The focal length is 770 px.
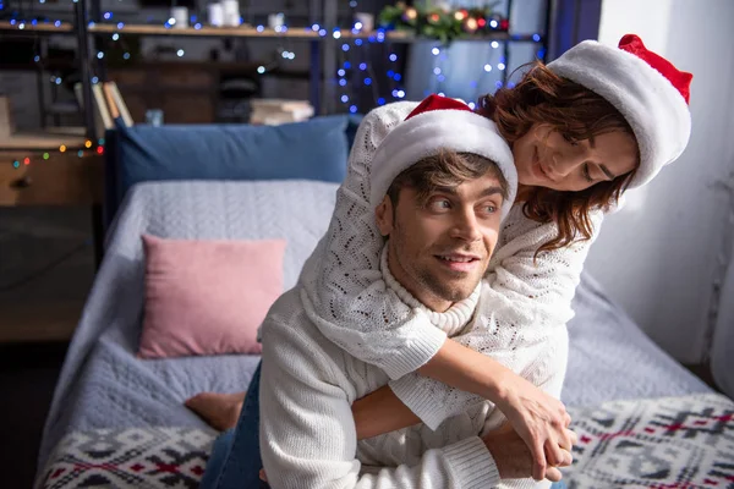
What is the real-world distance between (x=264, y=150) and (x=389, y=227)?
1.62 m

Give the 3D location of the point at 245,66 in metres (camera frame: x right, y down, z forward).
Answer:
(-0.69, -1.02, 4.41)

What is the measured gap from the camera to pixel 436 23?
308 centimetres

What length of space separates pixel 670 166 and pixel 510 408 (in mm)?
1996

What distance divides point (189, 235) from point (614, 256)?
156 cm

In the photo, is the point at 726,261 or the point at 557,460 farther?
the point at 726,261

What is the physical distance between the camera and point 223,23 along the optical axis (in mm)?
3061

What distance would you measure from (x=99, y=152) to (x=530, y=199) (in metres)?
2.08

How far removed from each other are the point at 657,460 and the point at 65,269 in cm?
295

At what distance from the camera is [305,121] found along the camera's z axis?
2719 mm

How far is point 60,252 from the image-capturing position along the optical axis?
12.9 feet

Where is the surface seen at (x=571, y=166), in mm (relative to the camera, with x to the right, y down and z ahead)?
(267, -101, 1006)

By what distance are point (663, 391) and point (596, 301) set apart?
0.53 meters

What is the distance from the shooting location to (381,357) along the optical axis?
103cm

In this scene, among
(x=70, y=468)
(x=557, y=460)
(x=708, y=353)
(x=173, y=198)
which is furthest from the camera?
(x=708, y=353)

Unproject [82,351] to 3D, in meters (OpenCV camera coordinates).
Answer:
(-0.76, 0.28, 2.05)

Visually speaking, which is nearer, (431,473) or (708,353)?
(431,473)

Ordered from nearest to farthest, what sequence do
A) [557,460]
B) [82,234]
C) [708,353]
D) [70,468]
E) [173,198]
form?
1. [557,460]
2. [70,468]
3. [173,198]
4. [708,353]
5. [82,234]

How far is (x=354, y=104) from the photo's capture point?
430 centimetres

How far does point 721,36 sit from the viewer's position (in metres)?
2.62

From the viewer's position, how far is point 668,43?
266cm

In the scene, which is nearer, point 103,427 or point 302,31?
point 103,427

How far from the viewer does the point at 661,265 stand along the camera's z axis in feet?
9.41
